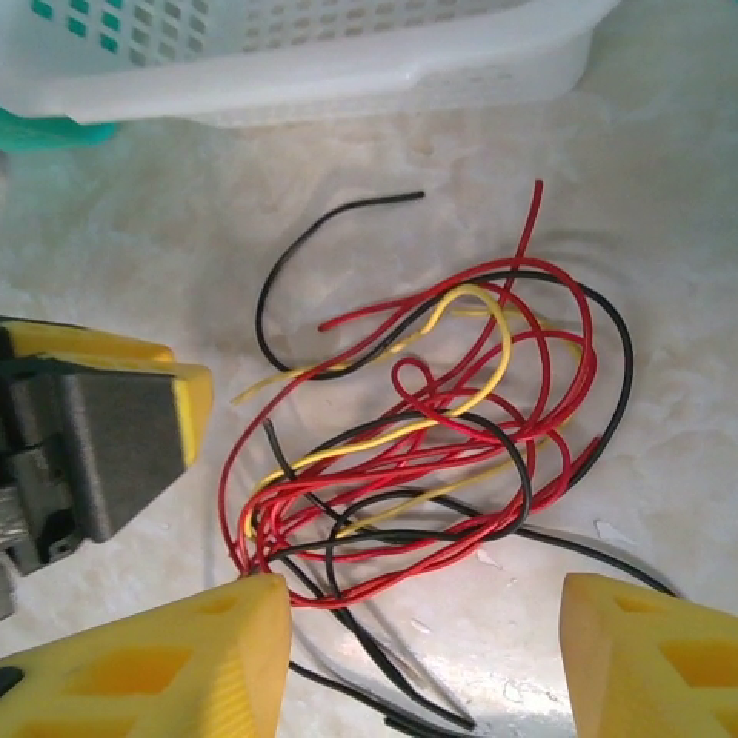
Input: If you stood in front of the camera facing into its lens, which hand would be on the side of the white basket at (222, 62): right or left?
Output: Right.
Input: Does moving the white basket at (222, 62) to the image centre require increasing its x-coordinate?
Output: Yes.
